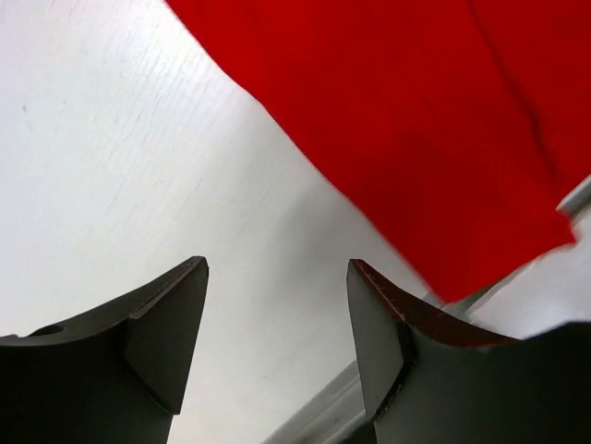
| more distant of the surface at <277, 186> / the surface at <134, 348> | The surface at <277, 186> |
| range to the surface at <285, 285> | 0.27 m |
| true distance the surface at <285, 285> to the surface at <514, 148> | 0.17 m |
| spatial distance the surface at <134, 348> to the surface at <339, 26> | 0.19 m |
